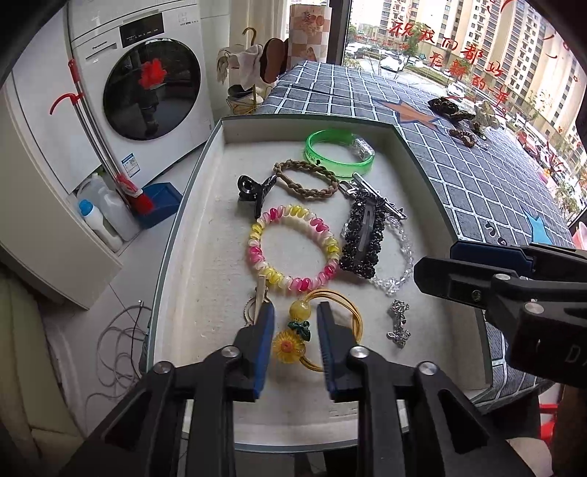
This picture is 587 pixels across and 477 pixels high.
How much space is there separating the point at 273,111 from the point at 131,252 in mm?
855

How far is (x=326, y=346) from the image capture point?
85 millimetres

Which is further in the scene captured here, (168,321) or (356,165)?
(356,165)

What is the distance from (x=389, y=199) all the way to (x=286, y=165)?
0.106 metres

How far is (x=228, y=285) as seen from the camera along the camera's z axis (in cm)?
15.4

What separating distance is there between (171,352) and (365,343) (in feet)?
0.416

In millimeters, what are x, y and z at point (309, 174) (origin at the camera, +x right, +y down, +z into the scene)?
(13, -75, 213)

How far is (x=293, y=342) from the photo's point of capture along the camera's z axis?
12.5cm

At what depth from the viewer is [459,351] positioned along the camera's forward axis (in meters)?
0.127

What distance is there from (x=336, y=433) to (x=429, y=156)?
1.114 ft

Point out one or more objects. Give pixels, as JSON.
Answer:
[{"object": "yellow flower hair tie", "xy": [316, 326]}]

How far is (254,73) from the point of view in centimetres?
81.9

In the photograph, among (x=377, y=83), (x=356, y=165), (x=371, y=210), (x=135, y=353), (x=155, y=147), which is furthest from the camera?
(x=155, y=147)

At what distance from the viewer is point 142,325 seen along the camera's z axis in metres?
0.638

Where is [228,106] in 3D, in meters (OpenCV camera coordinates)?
(-0.407, -0.870, 1.125)

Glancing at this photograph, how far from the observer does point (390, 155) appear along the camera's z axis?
0.240m

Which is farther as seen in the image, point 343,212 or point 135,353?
point 135,353

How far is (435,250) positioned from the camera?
171mm
